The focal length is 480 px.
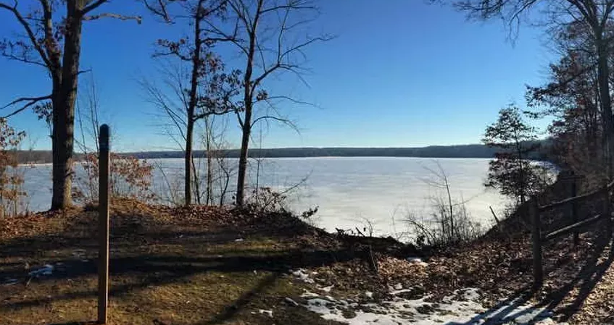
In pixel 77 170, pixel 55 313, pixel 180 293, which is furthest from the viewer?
pixel 77 170

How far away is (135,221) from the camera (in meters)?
9.52

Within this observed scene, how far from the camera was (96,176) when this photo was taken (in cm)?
1900

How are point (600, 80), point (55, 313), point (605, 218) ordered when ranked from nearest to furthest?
point (55, 313) < point (605, 218) < point (600, 80)

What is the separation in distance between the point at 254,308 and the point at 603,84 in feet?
59.5

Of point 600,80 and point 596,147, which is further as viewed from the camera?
point 596,147

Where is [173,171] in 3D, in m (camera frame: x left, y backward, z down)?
(6.32, -24.28, 0.44)

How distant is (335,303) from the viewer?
6.44 meters

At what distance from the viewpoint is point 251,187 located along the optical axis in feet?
61.9

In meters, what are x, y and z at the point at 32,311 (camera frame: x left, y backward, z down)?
(2.52, -4.81, 1.39)

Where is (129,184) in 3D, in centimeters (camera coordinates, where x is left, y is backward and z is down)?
(720, -2094, 94)

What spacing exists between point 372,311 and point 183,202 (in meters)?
14.0

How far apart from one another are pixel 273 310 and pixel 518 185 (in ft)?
69.8

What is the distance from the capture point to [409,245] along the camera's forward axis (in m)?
10.4

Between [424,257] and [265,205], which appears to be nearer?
[424,257]

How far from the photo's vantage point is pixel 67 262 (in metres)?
6.72

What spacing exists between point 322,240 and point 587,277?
190 inches

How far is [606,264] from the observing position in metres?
7.90

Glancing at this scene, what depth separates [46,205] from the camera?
20904 mm

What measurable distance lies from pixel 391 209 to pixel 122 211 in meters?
14.1

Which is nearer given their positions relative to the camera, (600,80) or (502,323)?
(502,323)

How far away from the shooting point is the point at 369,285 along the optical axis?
7.54 metres

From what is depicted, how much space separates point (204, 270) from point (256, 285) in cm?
85
